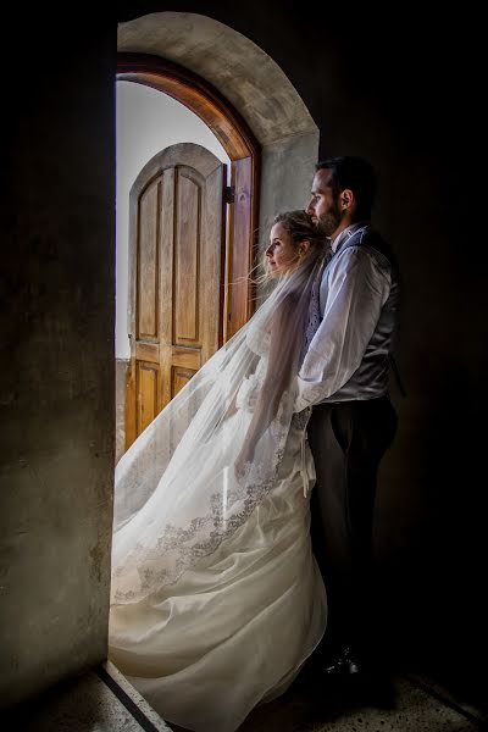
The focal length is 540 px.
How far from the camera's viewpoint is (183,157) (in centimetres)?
324

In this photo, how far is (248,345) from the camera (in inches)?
83.3

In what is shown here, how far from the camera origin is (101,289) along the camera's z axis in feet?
5.11

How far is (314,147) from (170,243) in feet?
3.77

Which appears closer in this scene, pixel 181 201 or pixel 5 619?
pixel 5 619

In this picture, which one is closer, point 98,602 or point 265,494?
point 98,602

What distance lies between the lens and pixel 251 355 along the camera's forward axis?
2.13 m

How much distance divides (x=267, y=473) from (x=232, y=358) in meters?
0.49

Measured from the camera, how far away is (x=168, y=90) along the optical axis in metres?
2.71

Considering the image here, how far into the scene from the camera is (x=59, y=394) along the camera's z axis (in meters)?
1.50

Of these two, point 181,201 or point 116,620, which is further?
point 181,201

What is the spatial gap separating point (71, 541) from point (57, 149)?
1.09 meters

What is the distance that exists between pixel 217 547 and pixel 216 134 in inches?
83.4

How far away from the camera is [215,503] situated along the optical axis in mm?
1945

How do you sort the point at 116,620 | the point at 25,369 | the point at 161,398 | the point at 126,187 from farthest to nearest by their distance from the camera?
the point at 126,187
the point at 161,398
the point at 116,620
the point at 25,369

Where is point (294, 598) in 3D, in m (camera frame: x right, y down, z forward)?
(0.18, 0.83, 1.93)

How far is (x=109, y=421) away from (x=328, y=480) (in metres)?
0.86

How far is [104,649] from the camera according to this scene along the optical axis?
1.67 meters

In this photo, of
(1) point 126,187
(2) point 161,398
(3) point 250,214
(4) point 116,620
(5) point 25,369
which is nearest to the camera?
(5) point 25,369

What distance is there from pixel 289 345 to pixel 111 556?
981mm

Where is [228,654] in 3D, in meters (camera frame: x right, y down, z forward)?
(-0.05, 0.96, 1.79)

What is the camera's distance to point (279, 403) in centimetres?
200

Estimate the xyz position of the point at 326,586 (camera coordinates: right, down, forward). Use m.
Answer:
(0.33, 0.89, 2.19)
